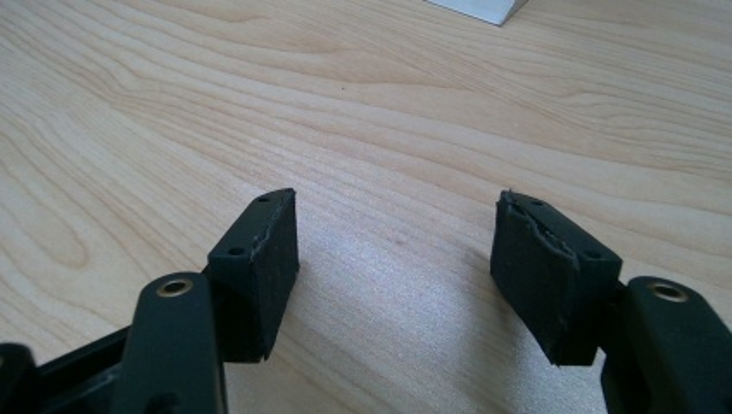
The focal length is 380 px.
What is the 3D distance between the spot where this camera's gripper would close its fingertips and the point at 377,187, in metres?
0.018

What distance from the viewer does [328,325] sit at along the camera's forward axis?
0.097 meters

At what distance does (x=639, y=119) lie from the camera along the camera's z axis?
0.473ft

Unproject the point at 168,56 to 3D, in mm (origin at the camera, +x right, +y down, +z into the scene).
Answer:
(-87, -67, 165)

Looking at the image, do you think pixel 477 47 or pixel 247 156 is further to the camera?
pixel 477 47

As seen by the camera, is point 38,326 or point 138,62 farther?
point 138,62

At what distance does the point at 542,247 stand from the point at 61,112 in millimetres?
173

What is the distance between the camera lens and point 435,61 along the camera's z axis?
16.5cm

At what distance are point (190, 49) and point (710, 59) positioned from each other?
0.234 m

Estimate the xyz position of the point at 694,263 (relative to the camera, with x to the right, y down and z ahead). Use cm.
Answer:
(9.6, 1.6, 10.9)

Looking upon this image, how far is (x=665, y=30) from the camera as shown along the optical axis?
0.182m

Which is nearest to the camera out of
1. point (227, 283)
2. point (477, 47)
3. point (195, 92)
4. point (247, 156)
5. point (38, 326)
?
point (227, 283)

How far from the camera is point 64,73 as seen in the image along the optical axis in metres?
0.158

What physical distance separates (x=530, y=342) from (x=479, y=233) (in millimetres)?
33

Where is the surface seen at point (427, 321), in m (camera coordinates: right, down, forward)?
(0.016, 0.030, 0.098)

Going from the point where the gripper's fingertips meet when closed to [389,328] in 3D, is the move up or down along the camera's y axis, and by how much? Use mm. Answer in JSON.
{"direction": "down", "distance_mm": 25}

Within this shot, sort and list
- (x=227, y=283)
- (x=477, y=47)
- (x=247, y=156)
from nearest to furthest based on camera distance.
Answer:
1. (x=227, y=283)
2. (x=247, y=156)
3. (x=477, y=47)

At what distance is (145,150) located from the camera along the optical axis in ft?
0.433

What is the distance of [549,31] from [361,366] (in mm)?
177

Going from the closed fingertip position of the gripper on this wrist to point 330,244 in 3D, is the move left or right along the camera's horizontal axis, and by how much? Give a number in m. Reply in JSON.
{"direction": "left", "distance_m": 0.019}

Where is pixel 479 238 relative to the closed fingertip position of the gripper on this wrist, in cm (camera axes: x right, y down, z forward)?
(2.5, 0.3, 0.0)

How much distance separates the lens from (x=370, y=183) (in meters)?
0.124

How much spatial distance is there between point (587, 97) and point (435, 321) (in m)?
0.117

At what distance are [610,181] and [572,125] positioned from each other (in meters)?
0.028

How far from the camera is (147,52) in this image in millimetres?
167

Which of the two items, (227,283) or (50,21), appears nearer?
(227,283)

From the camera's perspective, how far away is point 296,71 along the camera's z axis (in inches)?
6.29
